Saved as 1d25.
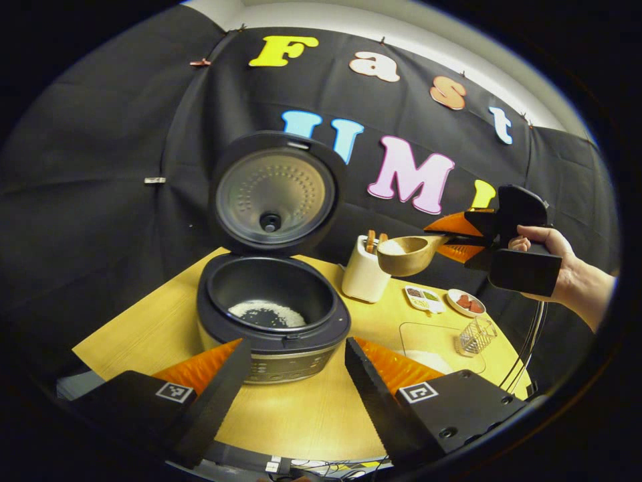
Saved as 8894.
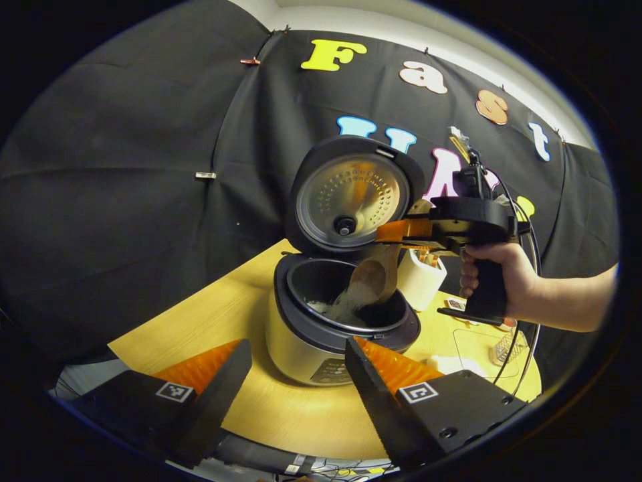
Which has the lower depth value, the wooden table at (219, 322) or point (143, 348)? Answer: Point (143, 348)
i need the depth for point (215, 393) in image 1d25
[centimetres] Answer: 6.4cm
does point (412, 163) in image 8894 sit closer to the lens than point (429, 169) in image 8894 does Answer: Yes
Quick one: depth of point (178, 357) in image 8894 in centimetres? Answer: 23.4cm
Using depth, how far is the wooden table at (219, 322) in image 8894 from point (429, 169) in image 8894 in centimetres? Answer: 91.1cm
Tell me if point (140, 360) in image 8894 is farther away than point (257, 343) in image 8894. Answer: No
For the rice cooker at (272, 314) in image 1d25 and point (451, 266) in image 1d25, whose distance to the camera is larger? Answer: Point (451, 266) in image 1d25
